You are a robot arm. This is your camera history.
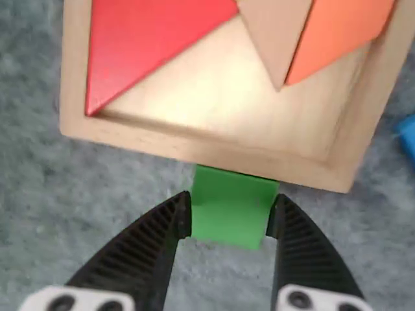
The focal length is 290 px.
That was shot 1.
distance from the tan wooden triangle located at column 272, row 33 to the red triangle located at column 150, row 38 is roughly 4.6 cm
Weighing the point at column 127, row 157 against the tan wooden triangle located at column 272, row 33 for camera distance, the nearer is the tan wooden triangle located at column 272, row 33.
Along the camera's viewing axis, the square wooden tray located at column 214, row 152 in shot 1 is 12.4 cm out.
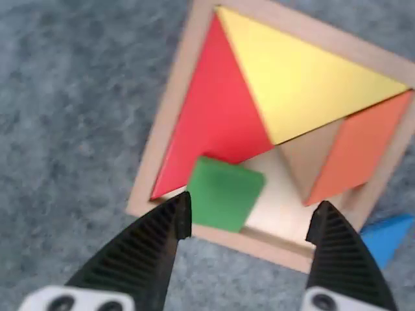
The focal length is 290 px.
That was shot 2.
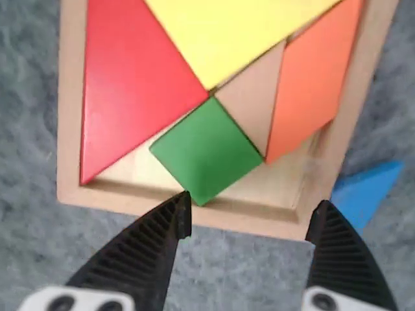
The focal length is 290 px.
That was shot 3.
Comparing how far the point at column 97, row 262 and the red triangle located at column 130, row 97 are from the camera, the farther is the red triangle located at column 130, row 97.
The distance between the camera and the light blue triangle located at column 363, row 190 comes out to 13.9 cm.
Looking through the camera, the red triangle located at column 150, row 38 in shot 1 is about 11.3 cm away.
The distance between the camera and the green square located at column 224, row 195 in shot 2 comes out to 15.5 cm.
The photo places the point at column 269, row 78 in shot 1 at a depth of 11.9 cm.
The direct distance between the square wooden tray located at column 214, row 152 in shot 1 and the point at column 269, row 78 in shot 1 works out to 3.8 cm.
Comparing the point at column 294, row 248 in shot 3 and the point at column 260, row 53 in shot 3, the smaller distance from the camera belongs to the point at column 260, row 53 in shot 3.
